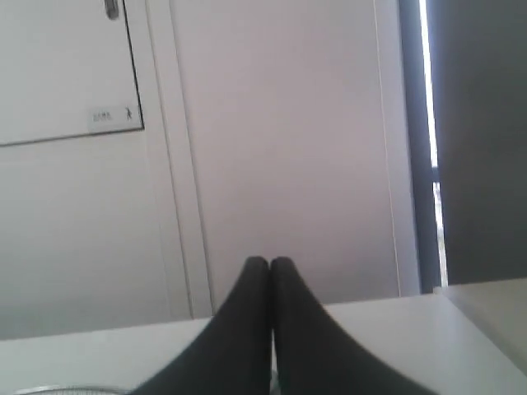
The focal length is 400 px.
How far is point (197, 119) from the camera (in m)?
1.005
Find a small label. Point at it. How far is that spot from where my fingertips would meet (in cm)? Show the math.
Where the fingertips would meet: at (268, 293), depth ≈ 12.0 cm
Small label: at (104, 119), depth ≈ 101.2 cm
Forward = object depth - fingertip depth = 101.2 - 12.0 = 89.2 cm
Right of the fingertips ≈ -39.3 cm
Down from the fingertips ≈ -18.3 cm
Distance = √(forward² + right² + down²) = √(89.2² + (-39.3)² + (-18.3)²) = 99.2 cm
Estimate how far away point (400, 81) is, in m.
0.986
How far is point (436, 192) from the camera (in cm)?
99.6
